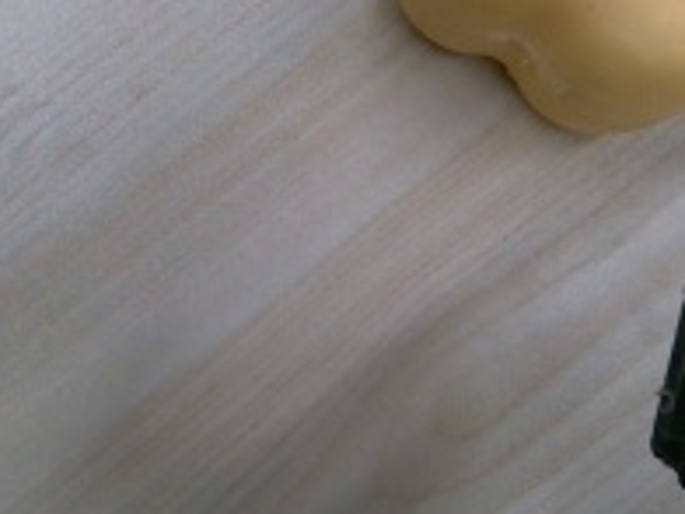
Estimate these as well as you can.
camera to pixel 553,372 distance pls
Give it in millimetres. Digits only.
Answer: 129
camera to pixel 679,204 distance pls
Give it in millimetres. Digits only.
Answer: 135
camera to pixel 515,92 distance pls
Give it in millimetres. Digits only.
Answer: 133
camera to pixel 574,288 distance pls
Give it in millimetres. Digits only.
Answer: 131
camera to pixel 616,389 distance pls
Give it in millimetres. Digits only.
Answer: 131
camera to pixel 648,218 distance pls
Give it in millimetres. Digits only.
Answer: 134
